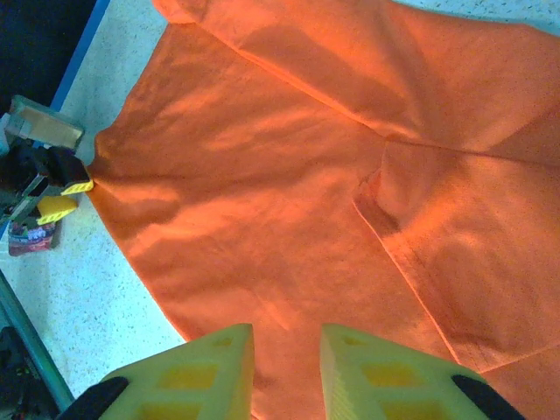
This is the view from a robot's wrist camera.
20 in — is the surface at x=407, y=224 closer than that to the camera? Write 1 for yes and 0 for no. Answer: 1
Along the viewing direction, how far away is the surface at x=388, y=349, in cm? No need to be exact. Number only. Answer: 7
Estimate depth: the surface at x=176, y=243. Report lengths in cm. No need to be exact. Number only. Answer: 35
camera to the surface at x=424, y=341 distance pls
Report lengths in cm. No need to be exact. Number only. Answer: 22
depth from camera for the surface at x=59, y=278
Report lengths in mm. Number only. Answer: 457
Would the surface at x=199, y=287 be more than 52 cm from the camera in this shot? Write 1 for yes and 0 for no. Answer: 0
